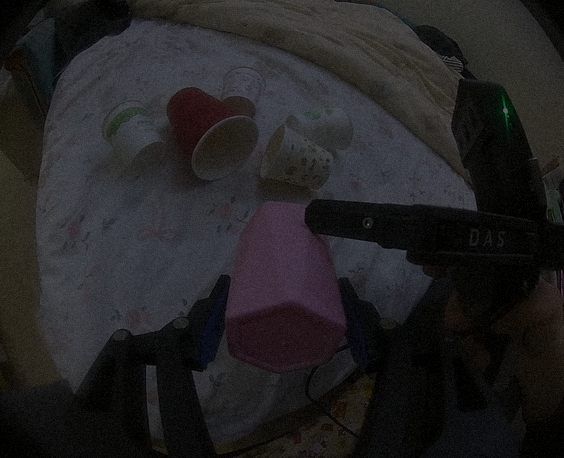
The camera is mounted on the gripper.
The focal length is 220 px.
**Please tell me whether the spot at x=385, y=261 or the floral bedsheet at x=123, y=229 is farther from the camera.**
spot at x=385, y=261

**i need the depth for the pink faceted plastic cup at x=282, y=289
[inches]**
3.2

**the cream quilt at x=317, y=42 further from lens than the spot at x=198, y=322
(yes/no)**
yes

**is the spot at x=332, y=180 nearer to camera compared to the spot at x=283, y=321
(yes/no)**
no

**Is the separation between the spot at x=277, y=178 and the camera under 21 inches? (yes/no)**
yes

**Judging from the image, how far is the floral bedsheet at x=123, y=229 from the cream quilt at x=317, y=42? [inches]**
20.6

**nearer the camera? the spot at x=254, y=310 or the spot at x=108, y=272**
spot at x=254, y=310

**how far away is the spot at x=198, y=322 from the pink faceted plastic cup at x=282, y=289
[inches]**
1.4

